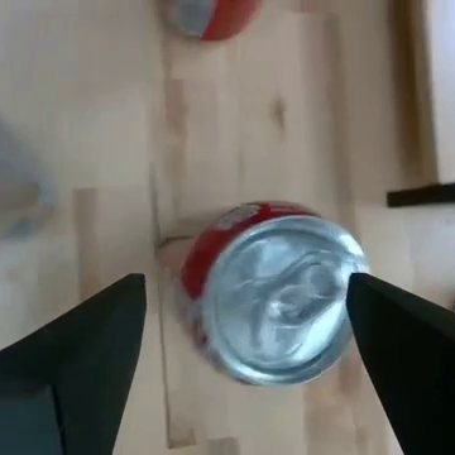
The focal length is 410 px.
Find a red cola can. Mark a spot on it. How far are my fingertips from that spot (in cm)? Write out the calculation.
Where the fingertips would meet: at (258, 295), depth ≈ 10.9 cm
Red cola can: at (277, 297), depth ≈ 12.7 cm
Forward = object depth − fingertip depth = 12.7 − 10.9 = 1.8 cm
Right of the fingertips ≈ 0.8 cm
Down from the fingertips ≈ 0.4 cm
Straight-line distance = √(forward² + right² + down²) = √(1.8² + 0.8² + 0.4²) = 2.0 cm
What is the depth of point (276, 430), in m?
0.255
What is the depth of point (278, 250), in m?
0.128
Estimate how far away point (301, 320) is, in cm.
12.9
